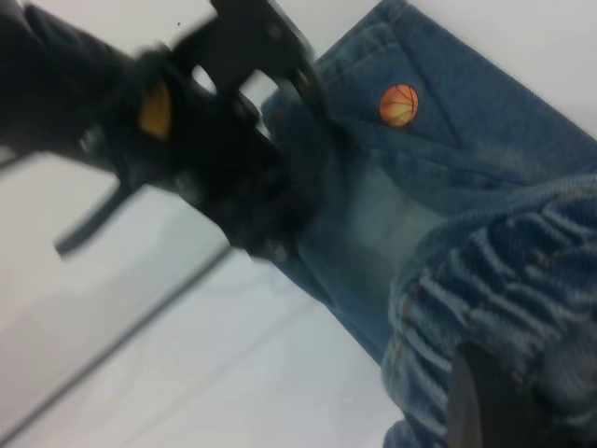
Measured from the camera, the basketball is 39.6 cm away.
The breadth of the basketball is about 2.6 cm.
